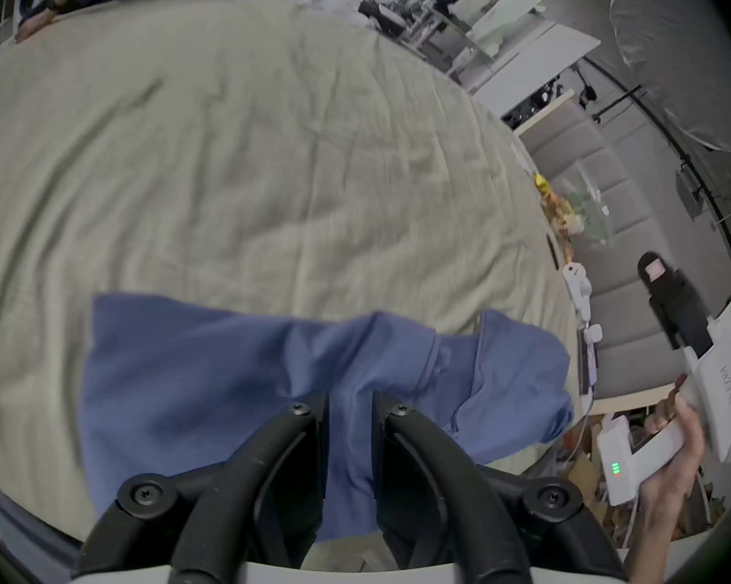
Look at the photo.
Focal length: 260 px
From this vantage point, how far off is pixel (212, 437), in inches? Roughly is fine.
4
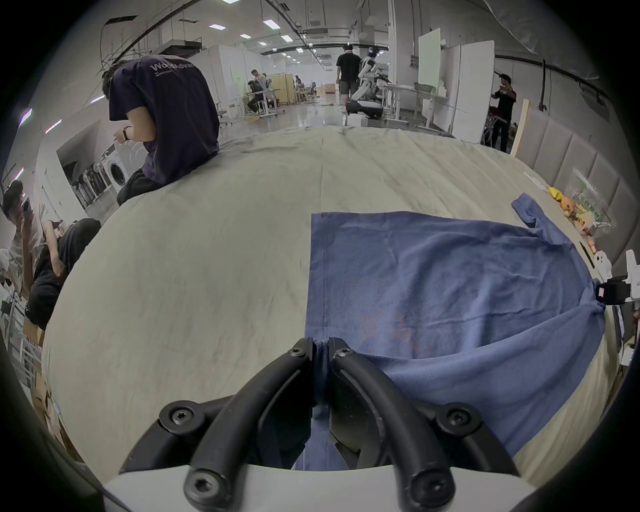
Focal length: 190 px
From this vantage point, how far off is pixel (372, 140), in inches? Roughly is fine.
20
